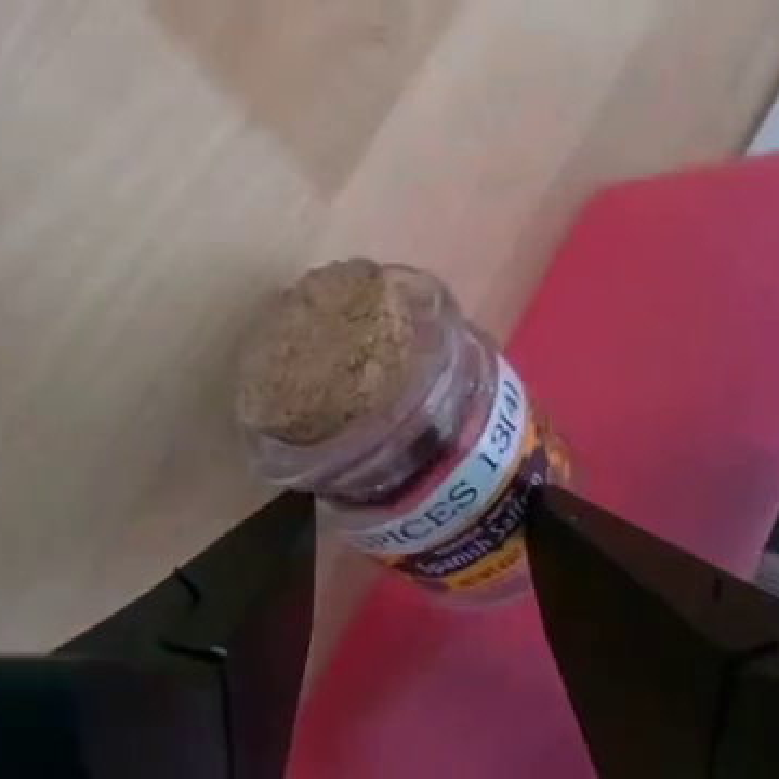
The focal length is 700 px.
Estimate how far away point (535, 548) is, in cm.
10.1
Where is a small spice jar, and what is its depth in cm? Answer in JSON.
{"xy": [392, 442], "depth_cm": 9.4}
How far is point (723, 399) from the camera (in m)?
0.115
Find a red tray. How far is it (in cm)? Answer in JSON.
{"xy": [695, 371], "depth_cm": 12.1}
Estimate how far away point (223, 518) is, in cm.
12.4
